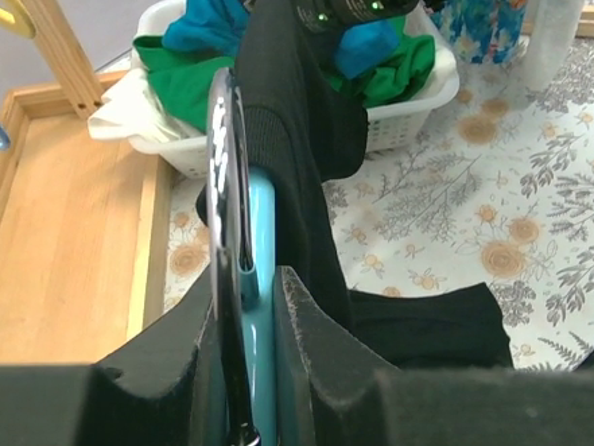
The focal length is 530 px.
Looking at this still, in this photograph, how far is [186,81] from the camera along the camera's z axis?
20.93 inches

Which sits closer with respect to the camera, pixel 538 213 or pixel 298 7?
pixel 298 7

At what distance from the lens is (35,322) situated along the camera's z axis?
1.807ft

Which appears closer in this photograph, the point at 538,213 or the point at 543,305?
the point at 543,305

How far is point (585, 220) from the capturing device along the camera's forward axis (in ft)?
1.824

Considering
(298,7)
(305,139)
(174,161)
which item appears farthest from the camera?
(174,161)

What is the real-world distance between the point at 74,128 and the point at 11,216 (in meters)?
0.150

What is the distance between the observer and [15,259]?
0.599 meters

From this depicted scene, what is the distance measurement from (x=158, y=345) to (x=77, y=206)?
600 millimetres

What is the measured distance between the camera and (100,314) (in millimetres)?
548

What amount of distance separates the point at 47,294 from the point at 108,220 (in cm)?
10.8

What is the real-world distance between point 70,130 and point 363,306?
472mm

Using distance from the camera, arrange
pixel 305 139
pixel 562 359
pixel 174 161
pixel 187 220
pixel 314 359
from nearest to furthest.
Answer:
pixel 314 359 → pixel 305 139 → pixel 562 359 → pixel 174 161 → pixel 187 220

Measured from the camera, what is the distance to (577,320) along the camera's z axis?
50.1cm

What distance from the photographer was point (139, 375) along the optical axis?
0.235ft

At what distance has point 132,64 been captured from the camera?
0.603m

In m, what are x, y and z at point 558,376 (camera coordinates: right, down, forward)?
(0.017, 0.010, 0.035)

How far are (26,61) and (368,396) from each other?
824mm

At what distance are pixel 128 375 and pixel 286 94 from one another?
0.450ft

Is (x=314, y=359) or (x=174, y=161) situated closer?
(x=314, y=359)

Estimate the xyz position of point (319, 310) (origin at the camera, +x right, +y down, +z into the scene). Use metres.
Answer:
(0.004, 0.017, 0.106)

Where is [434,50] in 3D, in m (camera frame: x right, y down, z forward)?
(0.133, -0.168, 0.522)

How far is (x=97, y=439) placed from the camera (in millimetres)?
37
